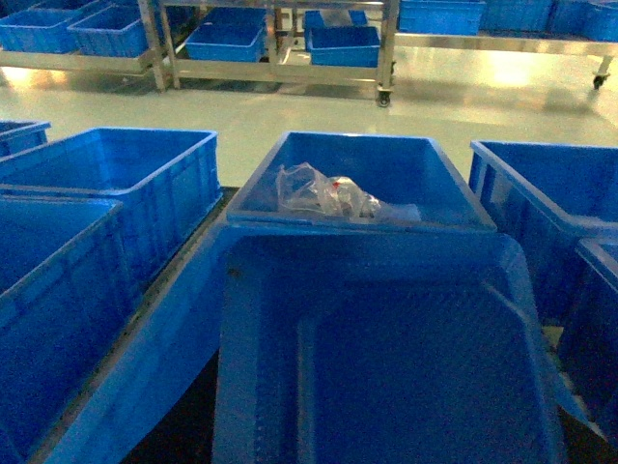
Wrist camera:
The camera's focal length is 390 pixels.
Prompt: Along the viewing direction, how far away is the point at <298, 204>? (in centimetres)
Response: About 71.2cm.

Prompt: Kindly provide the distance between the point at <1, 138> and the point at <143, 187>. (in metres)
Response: About 0.533m.

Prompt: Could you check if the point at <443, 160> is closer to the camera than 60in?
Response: Yes.

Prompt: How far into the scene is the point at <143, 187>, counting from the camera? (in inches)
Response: About 23.9in.

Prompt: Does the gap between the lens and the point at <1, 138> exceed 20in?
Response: Yes.

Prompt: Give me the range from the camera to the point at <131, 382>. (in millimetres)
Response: About 276mm.

